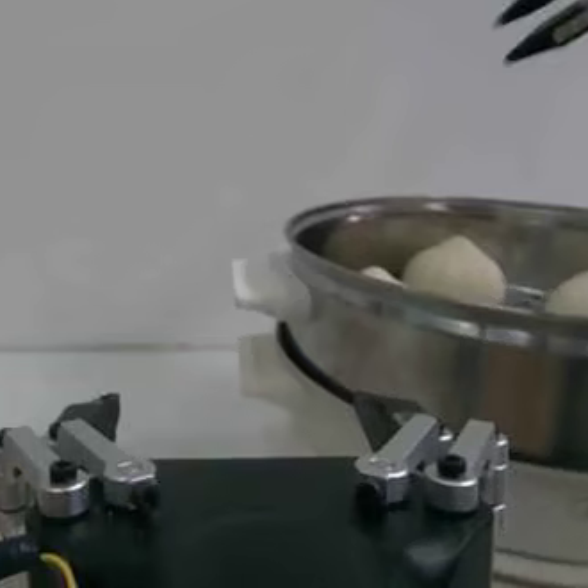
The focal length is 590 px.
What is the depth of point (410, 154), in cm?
65.9
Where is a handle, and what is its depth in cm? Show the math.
Position in the image: (271, 293)
Edges: (236, 294), (303, 283)
Size in pixels = sqrt((303 - 236)**2 + (294 - 283)**2) = 68 px
Actual size ~ 4.0 cm
Depth = focal length * actual size / size in pixels = 590 * 4.0 / 68 = 34.7 cm
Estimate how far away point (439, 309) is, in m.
0.266
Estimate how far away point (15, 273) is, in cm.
69.0
